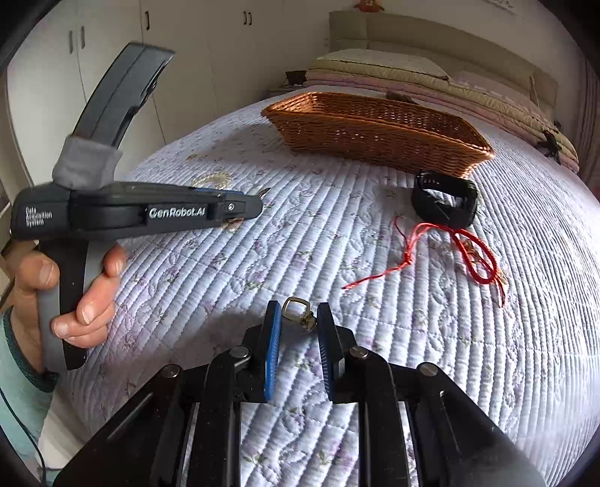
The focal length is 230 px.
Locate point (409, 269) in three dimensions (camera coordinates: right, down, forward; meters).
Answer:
(0.079, 0.014, 0.152)

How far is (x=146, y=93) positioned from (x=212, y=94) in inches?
57.31

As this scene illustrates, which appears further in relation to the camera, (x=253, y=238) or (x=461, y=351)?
(x=253, y=238)

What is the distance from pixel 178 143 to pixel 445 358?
526mm

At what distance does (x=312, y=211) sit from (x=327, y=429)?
0.542ft

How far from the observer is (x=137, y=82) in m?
0.064

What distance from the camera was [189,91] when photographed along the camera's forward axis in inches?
38.08

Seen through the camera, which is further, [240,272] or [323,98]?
[323,98]

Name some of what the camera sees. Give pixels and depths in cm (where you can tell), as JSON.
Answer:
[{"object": "watch", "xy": [444, 204]}, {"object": "small brass ring clasp", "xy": [296, 313]}, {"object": "red string", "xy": [473, 251]}, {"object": "basket", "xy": [375, 139], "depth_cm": 22.2}]

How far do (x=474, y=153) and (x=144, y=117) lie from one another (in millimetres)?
1247

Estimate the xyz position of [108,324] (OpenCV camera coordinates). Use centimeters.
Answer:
(-14.8, 5.9, 12.6)

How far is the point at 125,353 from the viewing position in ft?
0.370

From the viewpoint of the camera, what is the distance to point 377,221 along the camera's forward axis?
18.7 centimetres

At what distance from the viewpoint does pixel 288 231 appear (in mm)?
182

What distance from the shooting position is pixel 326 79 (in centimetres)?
95.4

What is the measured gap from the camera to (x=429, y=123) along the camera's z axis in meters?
0.297

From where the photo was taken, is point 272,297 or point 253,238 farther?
point 253,238

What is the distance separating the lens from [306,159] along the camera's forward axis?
10.82 inches
